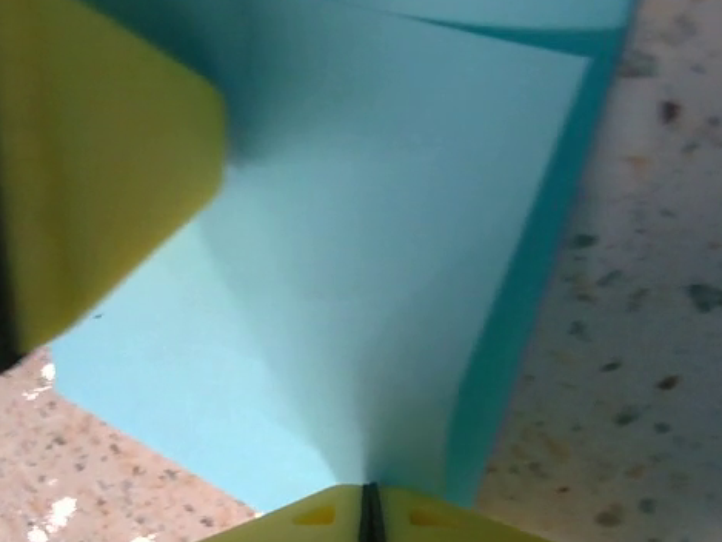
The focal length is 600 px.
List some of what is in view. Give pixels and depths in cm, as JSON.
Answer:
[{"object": "paper", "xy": [361, 270], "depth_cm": 8.8}]

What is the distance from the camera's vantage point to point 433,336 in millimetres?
86

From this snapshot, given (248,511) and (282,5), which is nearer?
(282,5)

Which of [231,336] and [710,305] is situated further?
[231,336]

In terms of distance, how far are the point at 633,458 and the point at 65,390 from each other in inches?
4.63

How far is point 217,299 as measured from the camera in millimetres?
103

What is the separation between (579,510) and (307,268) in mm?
53

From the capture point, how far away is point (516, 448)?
85 mm

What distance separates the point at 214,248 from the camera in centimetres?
10.0

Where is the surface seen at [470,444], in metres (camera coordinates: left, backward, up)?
(-0.016, -0.088, -0.026)

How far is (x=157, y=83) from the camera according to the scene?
68mm

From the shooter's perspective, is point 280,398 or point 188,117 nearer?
point 188,117

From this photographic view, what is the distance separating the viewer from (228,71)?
0.09 metres

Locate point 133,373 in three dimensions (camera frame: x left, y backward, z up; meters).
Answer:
(0.046, -0.121, -0.021)

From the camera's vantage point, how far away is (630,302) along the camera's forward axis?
0.07m

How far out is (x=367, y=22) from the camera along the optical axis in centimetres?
7.6

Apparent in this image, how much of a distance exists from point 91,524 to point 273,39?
128 mm
